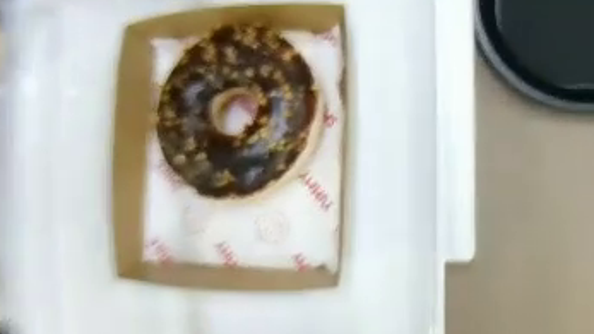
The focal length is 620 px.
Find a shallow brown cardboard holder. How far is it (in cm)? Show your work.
Pixel: (319, 17)
Edge pixels: (226, 289), (235, 6)
Span in pixels = √((235 - 226)² + (289 - 6)²) = 283 px
Physical span ≈ 15.2 cm
Depth = focal length · physical span / span in pixels = 620 · 15.2 / 283 = 33.3 cm
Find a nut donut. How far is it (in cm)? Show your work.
Pixel: (242, 60)
Edge pixels: (176, 172), (297, 51)
Span in pixels = √((297 - 176)² + (172 - 51)²) = 171 px
Physical span ≈ 9.0 cm
Depth = focal length · physical span / span in pixels = 620 · 9.0 / 171 = 32.6 cm
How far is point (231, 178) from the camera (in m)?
0.31
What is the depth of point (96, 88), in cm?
35.8
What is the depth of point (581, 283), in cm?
32.2
